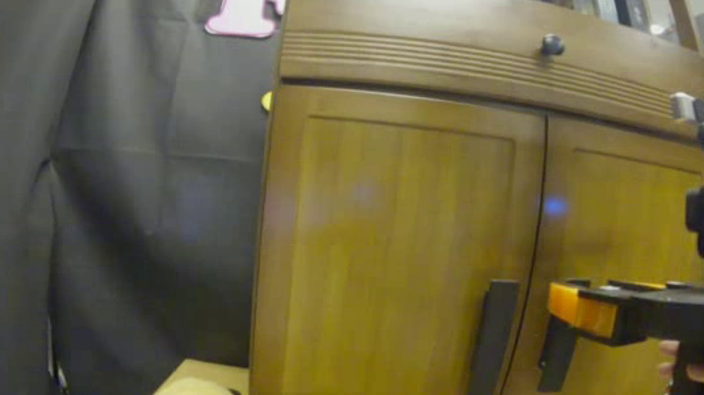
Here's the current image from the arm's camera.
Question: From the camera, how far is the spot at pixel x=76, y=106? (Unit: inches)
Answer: Approximately 32.8 inches.

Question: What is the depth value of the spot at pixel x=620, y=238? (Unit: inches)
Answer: Approximately 16.7 inches.

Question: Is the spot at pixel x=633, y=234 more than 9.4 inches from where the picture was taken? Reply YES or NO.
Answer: YES.

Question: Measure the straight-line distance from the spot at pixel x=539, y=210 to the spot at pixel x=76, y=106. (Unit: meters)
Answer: Best guess: 0.990 meters.

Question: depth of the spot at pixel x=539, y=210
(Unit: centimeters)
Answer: The spot at pixel x=539, y=210 sits about 42.7 centimeters away.

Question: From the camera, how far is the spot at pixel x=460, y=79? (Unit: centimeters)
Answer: Close to 42.4 centimeters.

